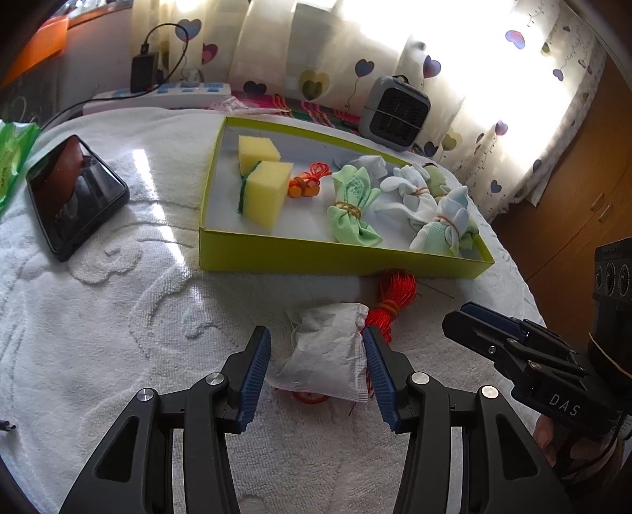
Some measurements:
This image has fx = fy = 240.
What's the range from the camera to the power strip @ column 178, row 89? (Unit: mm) around 255 mm
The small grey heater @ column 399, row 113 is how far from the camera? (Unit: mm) around 341 mm
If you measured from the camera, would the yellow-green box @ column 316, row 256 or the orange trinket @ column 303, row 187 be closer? the yellow-green box
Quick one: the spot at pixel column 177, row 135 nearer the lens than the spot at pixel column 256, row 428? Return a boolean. false
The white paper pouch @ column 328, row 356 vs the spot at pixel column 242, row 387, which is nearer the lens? the spot at pixel column 242, row 387
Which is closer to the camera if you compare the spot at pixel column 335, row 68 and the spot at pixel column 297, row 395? the spot at pixel column 297, row 395
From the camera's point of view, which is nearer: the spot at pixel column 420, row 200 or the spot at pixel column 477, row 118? the spot at pixel column 420, row 200
